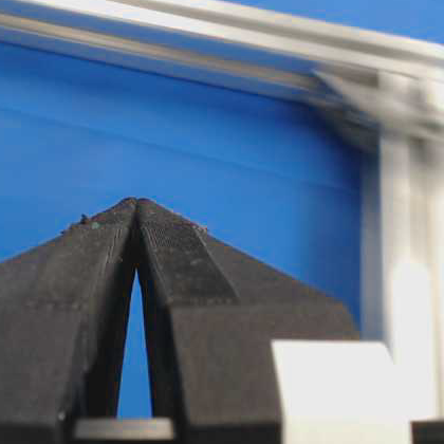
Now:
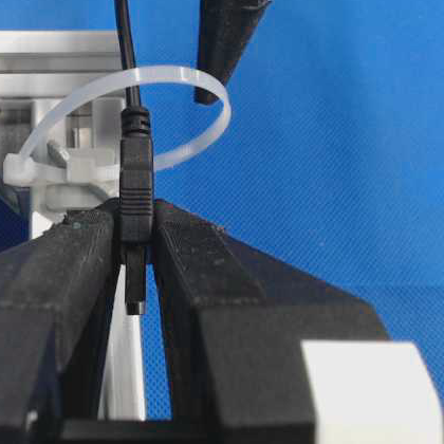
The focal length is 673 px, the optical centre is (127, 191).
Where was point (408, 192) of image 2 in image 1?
out of view
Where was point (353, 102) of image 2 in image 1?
out of view
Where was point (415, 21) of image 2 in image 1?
out of view
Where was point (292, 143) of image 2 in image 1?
out of view
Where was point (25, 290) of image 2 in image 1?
on the gripper
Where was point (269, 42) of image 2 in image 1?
out of view
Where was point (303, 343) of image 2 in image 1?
on the gripper
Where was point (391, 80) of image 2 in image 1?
out of view
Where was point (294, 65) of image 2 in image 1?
out of view
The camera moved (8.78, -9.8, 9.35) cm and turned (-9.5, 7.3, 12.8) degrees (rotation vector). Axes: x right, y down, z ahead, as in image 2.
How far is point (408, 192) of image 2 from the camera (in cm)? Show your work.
Match in image 1: out of view, so can't triangulate
Estimated depth ~ 24.1 cm
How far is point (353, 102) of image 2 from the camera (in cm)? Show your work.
Match in image 1: out of view, so can't triangulate
Estimated depth ~ 25.8 cm
